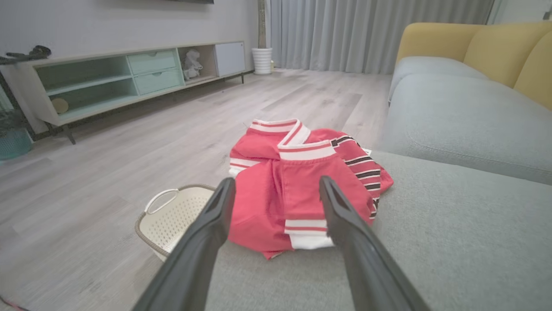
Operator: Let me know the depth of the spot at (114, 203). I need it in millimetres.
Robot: Approximately 855 mm
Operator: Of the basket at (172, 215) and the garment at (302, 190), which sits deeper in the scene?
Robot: The basket
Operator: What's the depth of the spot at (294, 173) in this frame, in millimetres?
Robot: Approximately 225 mm
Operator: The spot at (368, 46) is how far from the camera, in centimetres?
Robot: Approximately 319.6 cm
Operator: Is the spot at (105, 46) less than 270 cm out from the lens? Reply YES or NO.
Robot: YES
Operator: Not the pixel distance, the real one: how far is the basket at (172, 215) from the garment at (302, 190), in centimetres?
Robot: Approximately 60.3 cm
